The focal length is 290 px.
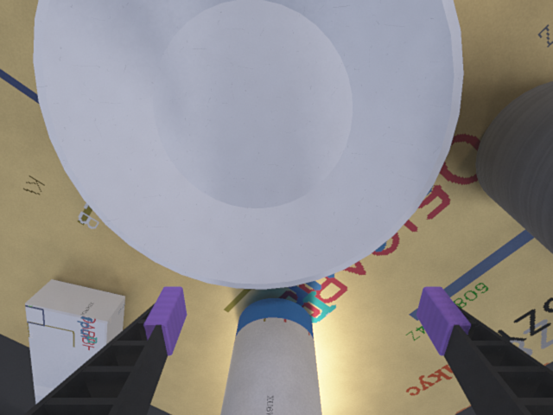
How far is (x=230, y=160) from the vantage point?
0.434 feet

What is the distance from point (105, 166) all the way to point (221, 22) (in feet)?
0.240

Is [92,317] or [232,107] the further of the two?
[92,317]

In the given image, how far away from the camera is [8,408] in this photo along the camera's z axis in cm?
22.4

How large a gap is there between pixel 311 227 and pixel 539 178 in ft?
0.270

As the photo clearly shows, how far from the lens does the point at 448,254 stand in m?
0.155

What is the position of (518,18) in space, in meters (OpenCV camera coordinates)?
(0.090, -0.071, 0.110)

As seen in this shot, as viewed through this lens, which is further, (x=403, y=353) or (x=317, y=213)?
(x=403, y=353)

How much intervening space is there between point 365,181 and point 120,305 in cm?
15.0

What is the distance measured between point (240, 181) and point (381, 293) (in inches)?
4.01

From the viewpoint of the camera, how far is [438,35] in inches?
3.73

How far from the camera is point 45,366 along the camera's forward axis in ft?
0.557

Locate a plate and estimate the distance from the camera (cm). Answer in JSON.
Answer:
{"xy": [251, 125], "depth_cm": 12.6}

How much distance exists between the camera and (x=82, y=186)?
11.9cm

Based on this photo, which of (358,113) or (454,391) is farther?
(454,391)

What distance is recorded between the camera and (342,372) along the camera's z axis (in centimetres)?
19.5

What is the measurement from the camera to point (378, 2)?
0.320ft

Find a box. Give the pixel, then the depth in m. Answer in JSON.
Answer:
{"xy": [68, 329], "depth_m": 0.157}

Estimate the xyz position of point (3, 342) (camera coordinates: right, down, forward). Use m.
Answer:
(-0.180, 0.089, 0.193)
